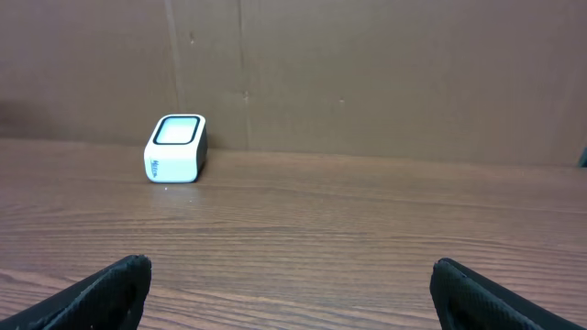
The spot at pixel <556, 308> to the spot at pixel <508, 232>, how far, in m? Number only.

0.117

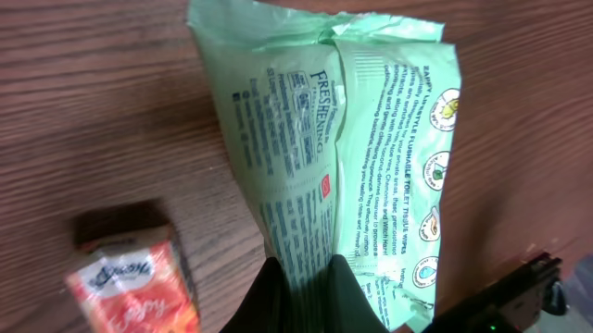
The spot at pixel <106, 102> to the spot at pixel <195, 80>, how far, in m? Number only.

0.048

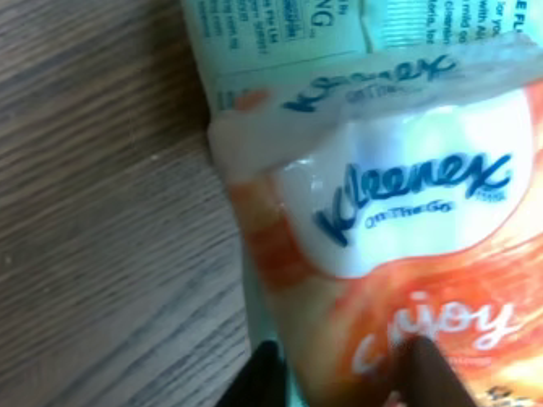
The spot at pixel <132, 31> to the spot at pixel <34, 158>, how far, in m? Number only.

0.053

